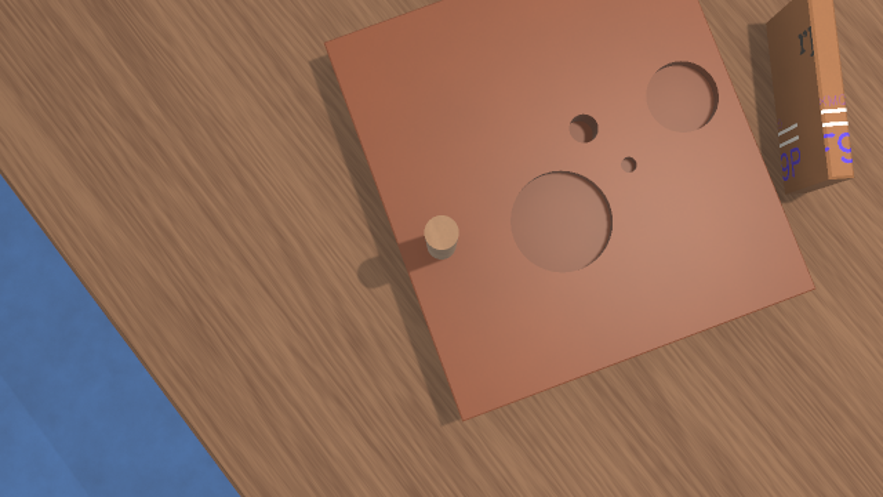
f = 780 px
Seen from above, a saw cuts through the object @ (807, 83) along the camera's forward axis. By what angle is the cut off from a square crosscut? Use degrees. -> 86
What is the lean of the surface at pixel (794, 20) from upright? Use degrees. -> 0
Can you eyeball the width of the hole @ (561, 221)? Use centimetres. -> 3
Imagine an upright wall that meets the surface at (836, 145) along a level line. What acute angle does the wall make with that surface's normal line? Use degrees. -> 0
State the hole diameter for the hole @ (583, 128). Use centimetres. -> 1
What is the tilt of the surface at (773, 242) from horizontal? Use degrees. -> 0
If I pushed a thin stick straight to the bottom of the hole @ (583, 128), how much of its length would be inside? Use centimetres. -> 1
